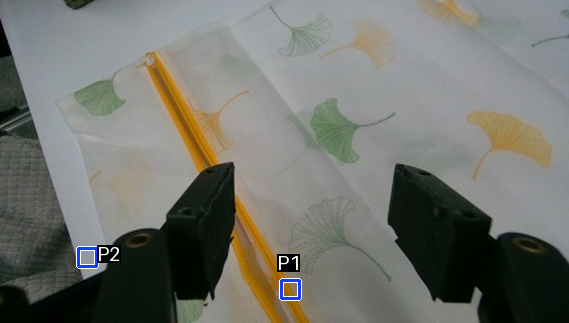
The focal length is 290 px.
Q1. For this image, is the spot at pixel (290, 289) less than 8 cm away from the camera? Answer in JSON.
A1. {"value": false}

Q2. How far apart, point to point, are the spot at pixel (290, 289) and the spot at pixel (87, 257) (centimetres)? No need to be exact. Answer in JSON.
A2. {"value_cm": 14}

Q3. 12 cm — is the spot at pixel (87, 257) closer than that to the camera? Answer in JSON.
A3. {"value": false}

